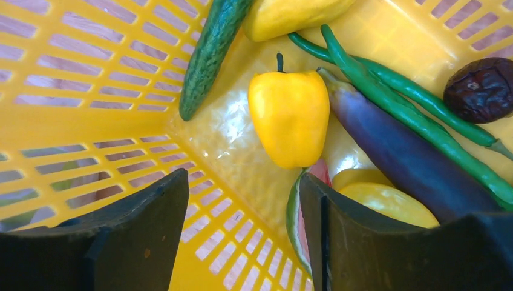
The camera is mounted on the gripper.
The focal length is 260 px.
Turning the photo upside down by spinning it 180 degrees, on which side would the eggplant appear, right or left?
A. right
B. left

B.

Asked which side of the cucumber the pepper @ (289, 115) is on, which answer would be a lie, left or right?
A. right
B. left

B.

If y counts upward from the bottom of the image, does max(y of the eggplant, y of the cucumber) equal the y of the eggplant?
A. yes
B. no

B.

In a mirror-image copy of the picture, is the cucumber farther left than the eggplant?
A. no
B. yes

A.

